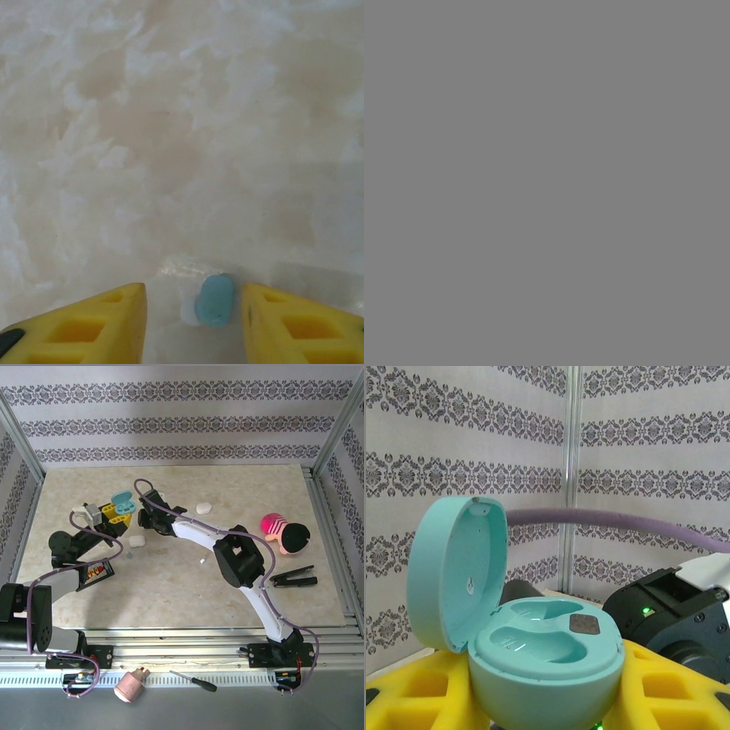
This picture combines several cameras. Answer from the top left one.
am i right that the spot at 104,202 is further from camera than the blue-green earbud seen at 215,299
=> Yes
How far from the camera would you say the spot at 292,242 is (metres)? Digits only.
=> 0.129
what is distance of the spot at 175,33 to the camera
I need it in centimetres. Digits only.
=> 18.2
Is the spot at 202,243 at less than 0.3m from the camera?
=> Yes
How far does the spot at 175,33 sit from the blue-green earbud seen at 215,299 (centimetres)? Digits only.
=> 15.2
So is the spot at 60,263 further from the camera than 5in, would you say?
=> Yes
